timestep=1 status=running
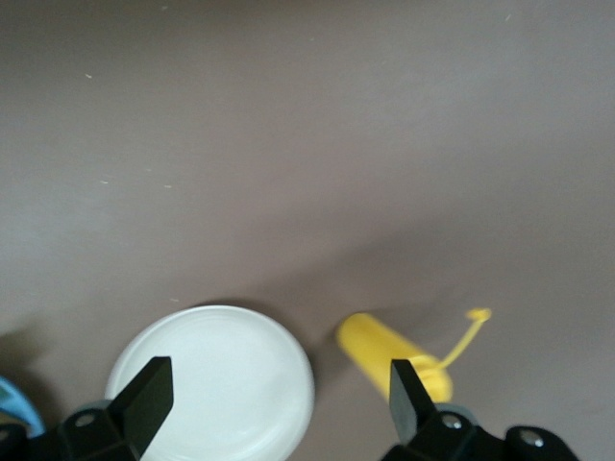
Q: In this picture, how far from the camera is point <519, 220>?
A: 447 millimetres
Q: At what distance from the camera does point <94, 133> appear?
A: 352 millimetres
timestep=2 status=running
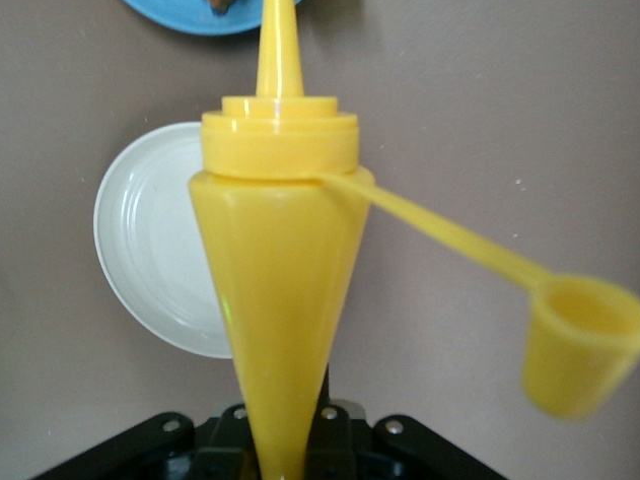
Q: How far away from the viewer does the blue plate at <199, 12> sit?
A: 260 millimetres
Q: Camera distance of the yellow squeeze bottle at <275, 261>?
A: 80 millimetres
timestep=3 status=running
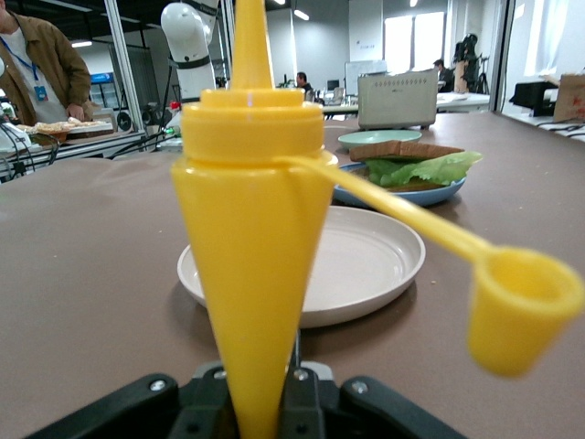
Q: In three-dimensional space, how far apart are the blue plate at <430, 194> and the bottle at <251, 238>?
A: 358 millimetres
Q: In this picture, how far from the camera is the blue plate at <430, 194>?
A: 408 millimetres
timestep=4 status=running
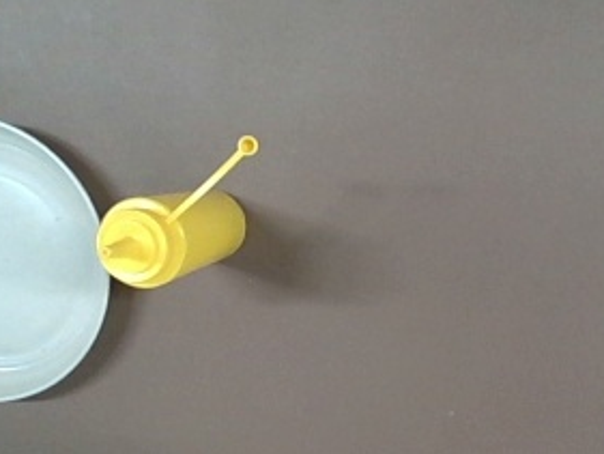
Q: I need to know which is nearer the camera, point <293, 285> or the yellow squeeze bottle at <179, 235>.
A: the yellow squeeze bottle at <179, 235>
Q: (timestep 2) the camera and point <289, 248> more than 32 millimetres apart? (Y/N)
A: Y
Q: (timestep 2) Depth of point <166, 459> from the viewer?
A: 103 millimetres
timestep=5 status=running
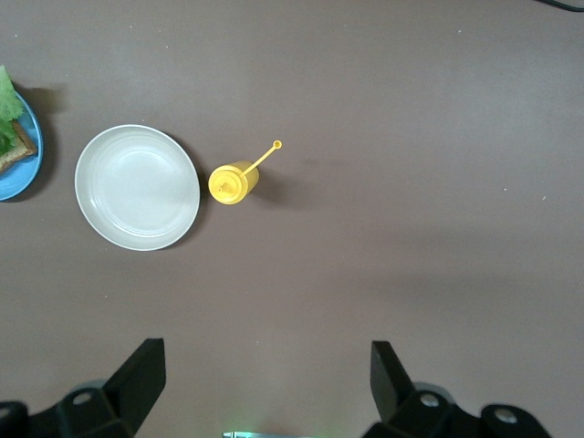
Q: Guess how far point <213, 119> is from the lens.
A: 545 millimetres
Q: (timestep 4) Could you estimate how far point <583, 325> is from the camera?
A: 539 millimetres
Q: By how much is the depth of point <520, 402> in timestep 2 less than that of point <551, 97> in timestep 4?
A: 172 millimetres
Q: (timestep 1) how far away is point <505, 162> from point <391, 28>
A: 204 millimetres
